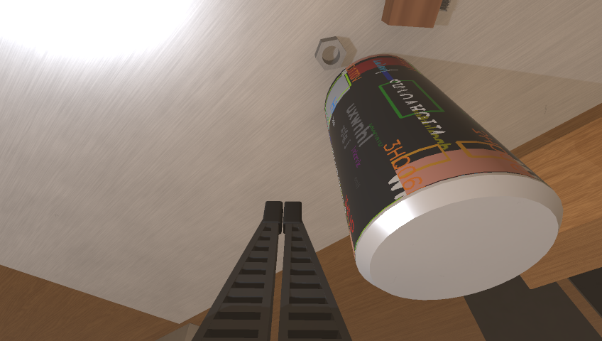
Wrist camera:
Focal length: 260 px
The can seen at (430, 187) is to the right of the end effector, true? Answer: yep
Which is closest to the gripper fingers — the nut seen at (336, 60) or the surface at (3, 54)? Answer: the nut seen at (336, 60)
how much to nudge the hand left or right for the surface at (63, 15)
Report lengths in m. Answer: 0.121 meters left
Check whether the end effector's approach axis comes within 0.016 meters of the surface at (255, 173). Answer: nope
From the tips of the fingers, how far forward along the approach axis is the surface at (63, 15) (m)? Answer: about 0.055 meters
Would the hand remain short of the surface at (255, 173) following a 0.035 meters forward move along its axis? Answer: yep
